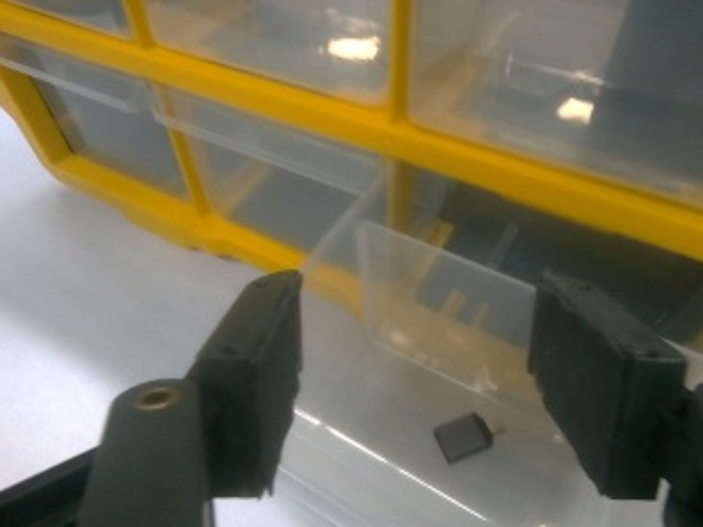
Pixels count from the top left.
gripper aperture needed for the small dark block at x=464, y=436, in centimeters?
1.3 centimeters
